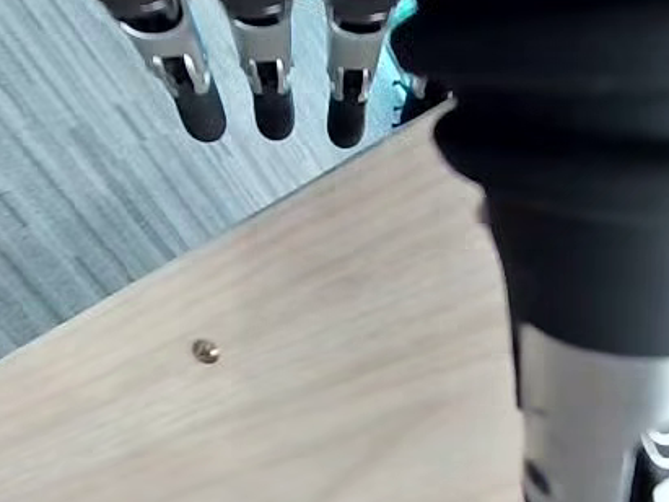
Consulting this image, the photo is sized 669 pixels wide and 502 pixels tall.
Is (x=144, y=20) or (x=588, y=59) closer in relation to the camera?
(x=588, y=59)

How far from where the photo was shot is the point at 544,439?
0.070 m

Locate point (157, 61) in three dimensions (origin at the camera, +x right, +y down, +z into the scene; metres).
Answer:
(-0.056, -0.060, 0.156)

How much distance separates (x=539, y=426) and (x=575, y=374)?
0.046 ft

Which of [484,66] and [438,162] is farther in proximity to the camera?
[438,162]

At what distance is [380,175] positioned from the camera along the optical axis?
5.32 inches

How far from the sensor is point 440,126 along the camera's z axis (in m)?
0.068

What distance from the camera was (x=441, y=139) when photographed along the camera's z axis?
65mm

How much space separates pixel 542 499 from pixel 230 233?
0.378 ft

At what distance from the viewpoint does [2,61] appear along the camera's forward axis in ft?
3.082

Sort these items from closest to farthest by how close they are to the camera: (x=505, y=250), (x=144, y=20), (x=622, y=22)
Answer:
(x=622, y=22) < (x=505, y=250) < (x=144, y=20)

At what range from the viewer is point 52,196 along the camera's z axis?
2.927 feet

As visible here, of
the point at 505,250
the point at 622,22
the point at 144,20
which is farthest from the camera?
the point at 144,20

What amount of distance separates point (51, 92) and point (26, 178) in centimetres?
25.0

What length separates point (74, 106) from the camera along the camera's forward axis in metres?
1.046

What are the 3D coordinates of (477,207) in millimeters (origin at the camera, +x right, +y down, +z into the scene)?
(37, -11, 125)

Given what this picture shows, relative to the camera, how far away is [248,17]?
0.135 m

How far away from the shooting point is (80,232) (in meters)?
0.907

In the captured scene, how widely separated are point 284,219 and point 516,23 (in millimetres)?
112

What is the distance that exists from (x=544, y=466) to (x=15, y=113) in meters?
1.076

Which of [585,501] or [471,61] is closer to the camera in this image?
[471,61]

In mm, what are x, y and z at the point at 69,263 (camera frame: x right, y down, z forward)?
(-455, 19, 857)
